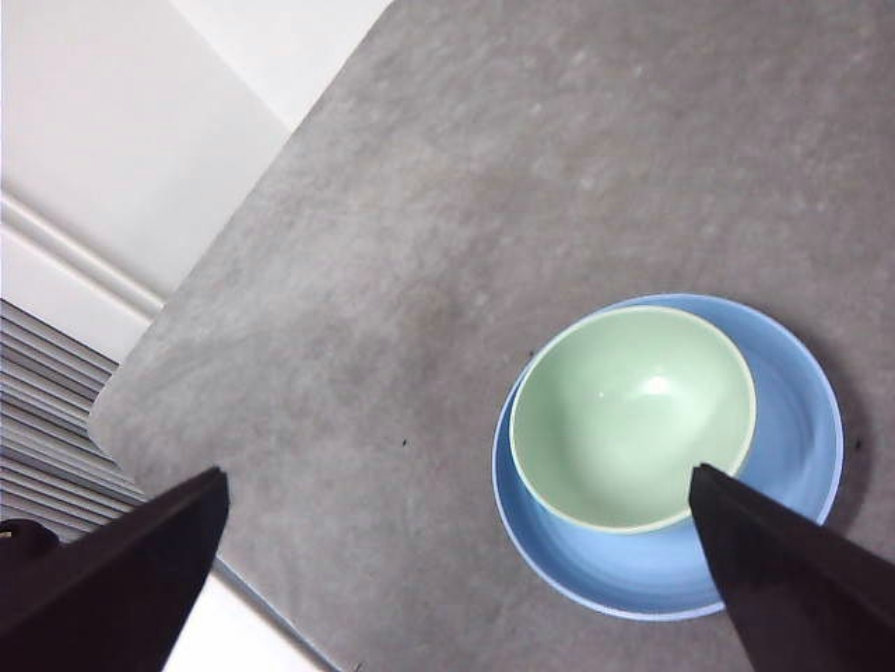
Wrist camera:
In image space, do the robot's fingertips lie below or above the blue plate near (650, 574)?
above
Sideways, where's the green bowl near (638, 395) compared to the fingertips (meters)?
0.116 meters right
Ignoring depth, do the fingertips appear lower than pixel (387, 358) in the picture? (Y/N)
Y
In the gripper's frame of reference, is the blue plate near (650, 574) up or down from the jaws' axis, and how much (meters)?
0.179 meters down
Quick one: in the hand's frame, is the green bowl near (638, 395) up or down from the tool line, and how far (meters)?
0.113 meters down
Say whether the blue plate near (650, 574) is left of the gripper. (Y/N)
N
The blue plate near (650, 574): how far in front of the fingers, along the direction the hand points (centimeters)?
17.4 centimeters
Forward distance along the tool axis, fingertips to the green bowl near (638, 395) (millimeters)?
262 millimeters
